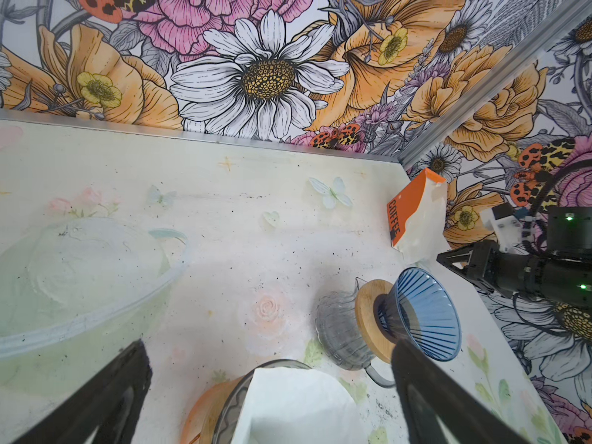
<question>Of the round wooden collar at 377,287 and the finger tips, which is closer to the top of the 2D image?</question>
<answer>The round wooden collar at 377,287 is nearer the top of the 2D image than the finger tips.</answer>
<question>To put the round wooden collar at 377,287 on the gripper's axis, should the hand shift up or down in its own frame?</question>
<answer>Move the gripper down.</answer>
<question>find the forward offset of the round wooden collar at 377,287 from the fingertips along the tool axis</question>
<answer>Approximately 0.205 metres.</answer>
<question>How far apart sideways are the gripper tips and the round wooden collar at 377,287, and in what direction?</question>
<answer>Around 0.152 metres right.</answer>
